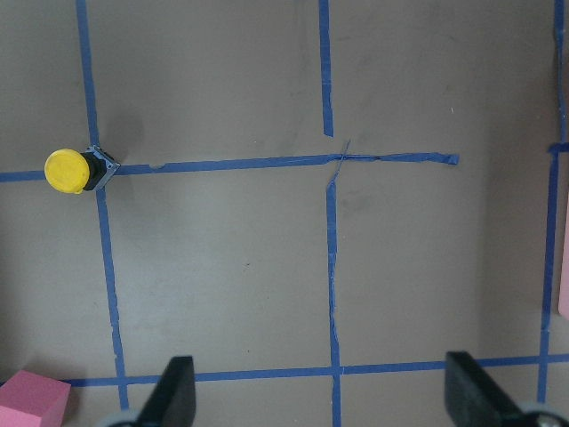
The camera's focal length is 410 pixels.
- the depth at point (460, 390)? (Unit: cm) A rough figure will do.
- about 13 centimeters
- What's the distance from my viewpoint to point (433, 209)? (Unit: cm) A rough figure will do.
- about 44 centimeters
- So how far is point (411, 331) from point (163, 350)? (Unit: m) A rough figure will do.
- about 0.28 meters
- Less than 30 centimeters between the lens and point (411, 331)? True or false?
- false
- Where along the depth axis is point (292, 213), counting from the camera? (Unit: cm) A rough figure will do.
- about 44 centimeters
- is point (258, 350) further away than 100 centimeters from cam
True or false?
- false
